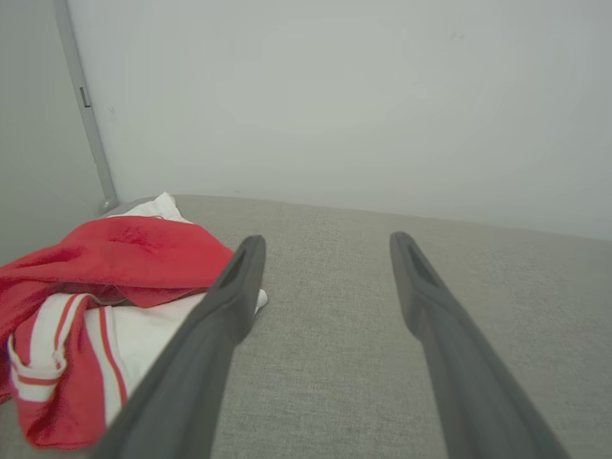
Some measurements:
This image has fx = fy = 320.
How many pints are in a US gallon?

There are 8 pints in a US gallon.

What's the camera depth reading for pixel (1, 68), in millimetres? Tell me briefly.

I'd estimate 476 millimetres.

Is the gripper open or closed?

The gripper is open, with a wide gap between its fingers.

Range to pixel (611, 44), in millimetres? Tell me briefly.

Pixel (611, 44) sits about 434 millimetres away.

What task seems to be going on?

The gripper seems to be about to handle or tidy some crumpled cloth.

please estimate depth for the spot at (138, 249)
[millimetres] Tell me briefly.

It's about 292 millimetres away.

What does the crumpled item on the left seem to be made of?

It seems to be made of soft fabric.

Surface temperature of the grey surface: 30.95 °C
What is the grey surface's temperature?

30.95 °C

